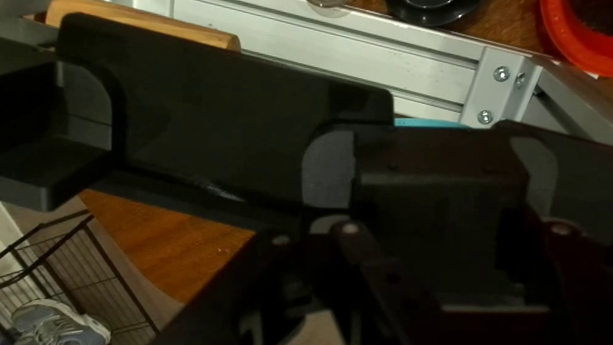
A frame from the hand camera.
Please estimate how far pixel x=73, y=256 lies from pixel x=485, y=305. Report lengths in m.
1.614m.
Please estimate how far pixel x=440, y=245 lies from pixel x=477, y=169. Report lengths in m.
0.028m.
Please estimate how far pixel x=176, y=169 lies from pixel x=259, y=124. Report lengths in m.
0.045m.
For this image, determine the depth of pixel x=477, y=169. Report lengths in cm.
14.3cm.
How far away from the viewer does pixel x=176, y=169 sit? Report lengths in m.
0.205m.
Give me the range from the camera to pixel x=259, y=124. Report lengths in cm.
18.8cm.
